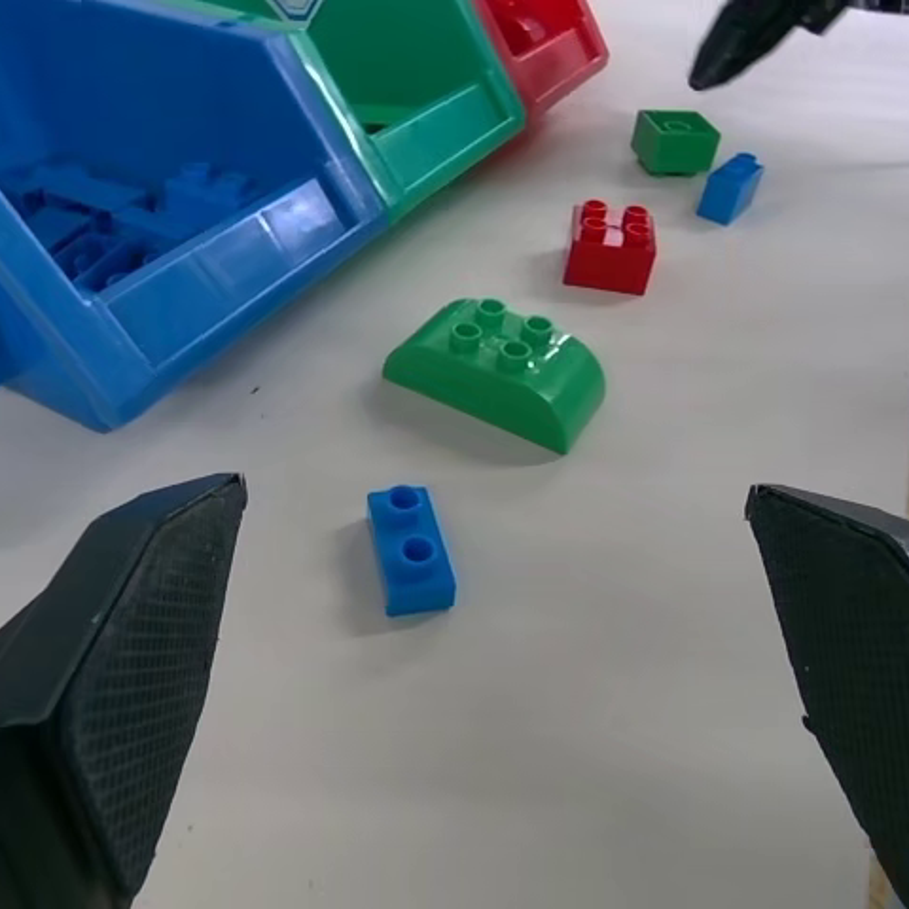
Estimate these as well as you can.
Which of the image's two halves, right or left, should you print if you want the square green block at x=675, y=142 out of the print? Answer: left
Measured horizontally, which is nearer the right border of the photo: the square green block at x=675, y=142 or the small blue block at x=413, y=557? Answer: the square green block
To make the square green block at x=675, y=142 as far from the camera as the small blue block at x=413, y=557, which way would the square green block at x=675, y=142 need to move, toward the camera or away from the camera? Answer: toward the camera
